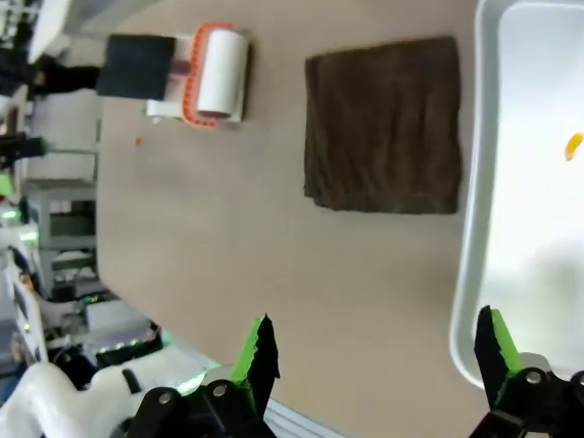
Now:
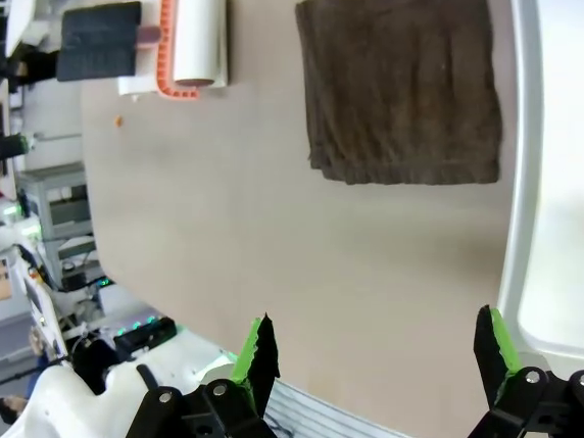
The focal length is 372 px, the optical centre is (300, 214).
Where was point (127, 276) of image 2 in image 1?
[126, 286]
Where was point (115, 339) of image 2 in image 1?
[98, 356]
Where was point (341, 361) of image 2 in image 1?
[314, 370]
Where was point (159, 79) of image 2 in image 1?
[185, 107]
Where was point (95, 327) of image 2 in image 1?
[79, 341]
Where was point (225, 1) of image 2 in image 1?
[247, 48]
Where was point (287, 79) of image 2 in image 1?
[292, 120]
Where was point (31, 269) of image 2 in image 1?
[22, 274]
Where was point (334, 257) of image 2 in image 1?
[316, 274]
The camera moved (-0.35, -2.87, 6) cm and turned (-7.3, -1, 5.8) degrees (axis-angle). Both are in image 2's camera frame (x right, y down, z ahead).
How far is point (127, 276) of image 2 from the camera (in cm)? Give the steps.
In image 1: (126, 286)
Lens distortion: too large to triangulate
Estimated depth ~ 65.7 cm
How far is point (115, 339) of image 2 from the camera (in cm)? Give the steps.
In image 1: (98, 356)
Lens distortion: too large to triangulate
Estimated depth ~ 182.9 cm
